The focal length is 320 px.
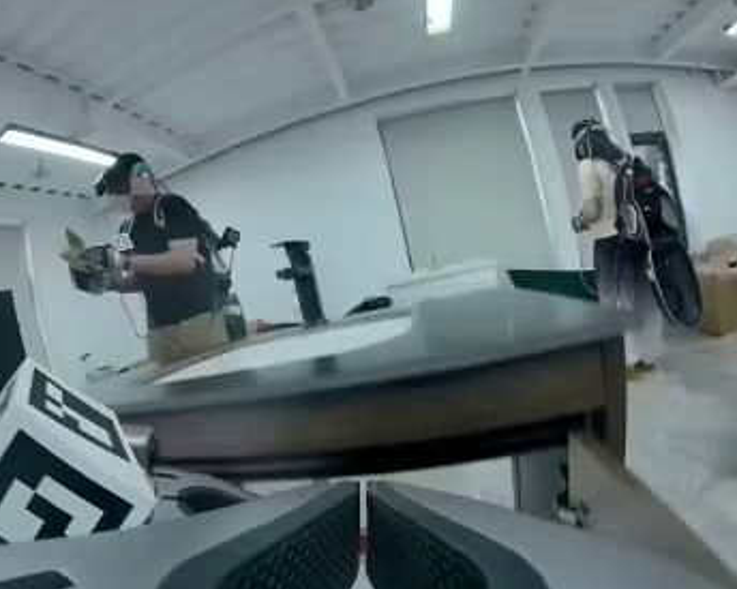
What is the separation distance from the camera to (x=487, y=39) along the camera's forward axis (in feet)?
8.534

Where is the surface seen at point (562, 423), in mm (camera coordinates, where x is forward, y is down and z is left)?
(208, 94, -146)

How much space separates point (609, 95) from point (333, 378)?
441.5 cm

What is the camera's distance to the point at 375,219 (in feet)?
10.791

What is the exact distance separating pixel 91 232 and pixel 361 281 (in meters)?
3.730

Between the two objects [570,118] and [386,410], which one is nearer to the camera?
[386,410]

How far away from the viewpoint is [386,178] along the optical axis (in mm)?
3251

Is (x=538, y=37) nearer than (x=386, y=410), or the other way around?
(x=386, y=410)

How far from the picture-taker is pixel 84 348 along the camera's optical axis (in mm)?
3245

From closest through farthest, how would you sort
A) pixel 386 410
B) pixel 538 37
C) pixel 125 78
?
pixel 386 410 < pixel 125 78 < pixel 538 37

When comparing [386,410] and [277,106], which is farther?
[277,106]

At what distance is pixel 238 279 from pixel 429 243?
211.1cm

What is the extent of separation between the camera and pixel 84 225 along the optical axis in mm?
3502

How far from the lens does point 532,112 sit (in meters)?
3.007

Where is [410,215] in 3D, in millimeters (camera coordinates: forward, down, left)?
(3302, -824, -429)

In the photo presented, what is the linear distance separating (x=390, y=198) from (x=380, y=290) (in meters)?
0.953

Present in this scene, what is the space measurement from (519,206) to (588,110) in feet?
4.772

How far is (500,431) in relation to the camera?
8.49 inches

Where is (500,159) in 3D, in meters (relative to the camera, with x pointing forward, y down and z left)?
(3.178, -1.445, -1.380)

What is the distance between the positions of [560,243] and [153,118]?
4.204 m

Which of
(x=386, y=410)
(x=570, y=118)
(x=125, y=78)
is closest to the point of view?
(x=386, y=410)

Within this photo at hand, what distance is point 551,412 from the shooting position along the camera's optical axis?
0.205m

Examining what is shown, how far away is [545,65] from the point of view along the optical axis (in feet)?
9.125
